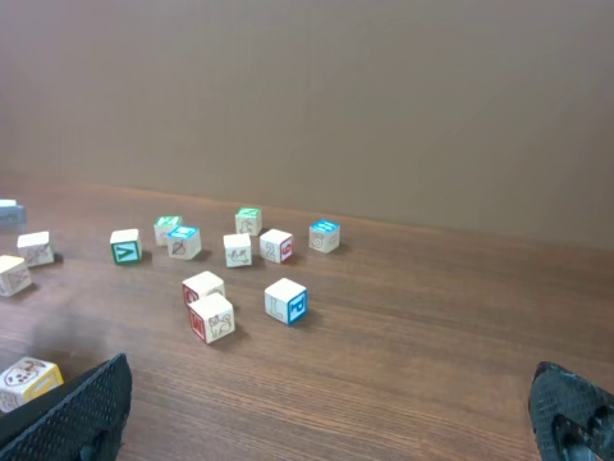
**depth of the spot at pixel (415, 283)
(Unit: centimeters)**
47.1 cm

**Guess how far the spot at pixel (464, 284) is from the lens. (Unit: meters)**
0.468 m

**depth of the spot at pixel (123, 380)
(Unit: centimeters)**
9.5 cm

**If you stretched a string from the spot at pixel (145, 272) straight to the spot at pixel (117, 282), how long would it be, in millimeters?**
32 mm

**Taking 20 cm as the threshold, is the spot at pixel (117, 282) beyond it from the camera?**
yes

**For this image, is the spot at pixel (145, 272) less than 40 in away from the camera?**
yes

